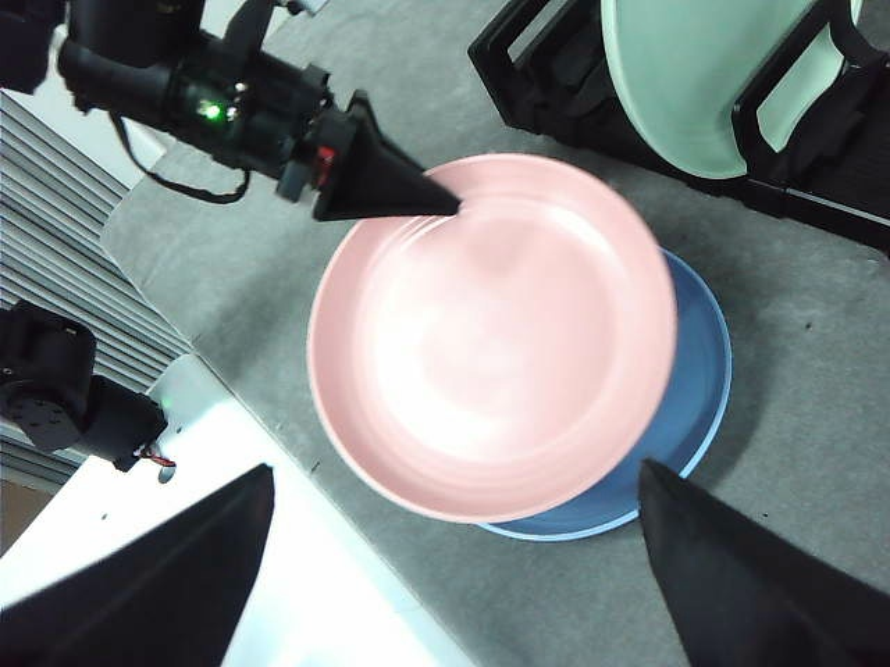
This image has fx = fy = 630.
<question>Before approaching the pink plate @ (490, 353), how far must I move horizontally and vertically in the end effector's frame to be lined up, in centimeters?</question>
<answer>The gripper should go 1.8 cm to the right and 6.5 cm down.</answer>
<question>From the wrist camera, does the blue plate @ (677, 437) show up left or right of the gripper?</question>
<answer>Looks like right.</answer>
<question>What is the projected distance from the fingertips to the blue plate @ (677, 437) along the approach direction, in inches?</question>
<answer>Still 7.5 in.</answer>
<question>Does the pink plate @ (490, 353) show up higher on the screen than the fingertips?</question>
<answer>Yes.</answer>
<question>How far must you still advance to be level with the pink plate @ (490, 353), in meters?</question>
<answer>Close to 0.215 m.</answer>
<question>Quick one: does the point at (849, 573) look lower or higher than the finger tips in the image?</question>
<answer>The point at (849, 573) is lower in the image.</answer>
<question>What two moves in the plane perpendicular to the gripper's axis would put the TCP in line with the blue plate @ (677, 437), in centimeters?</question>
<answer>The in-plane displacement from the gripper axis to the blue plate @ (677, 437) amounts to 11.9 cm to the right and 10.3 cm down.</answer>
